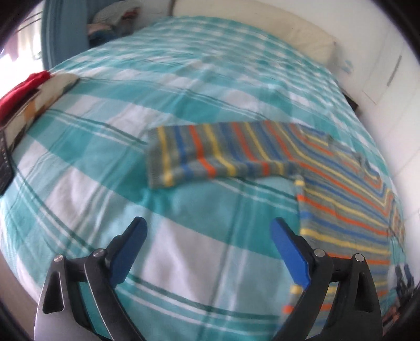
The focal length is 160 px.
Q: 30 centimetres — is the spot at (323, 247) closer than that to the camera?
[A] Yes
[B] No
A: A
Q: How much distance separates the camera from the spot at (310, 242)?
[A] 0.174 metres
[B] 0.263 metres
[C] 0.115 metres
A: A
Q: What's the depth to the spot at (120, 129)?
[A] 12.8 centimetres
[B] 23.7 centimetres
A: B
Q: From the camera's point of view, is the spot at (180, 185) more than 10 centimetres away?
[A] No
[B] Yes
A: B
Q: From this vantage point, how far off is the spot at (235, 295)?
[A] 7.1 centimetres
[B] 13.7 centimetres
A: B
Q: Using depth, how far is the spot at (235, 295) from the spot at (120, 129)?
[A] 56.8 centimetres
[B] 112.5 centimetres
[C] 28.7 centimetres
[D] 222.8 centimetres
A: C
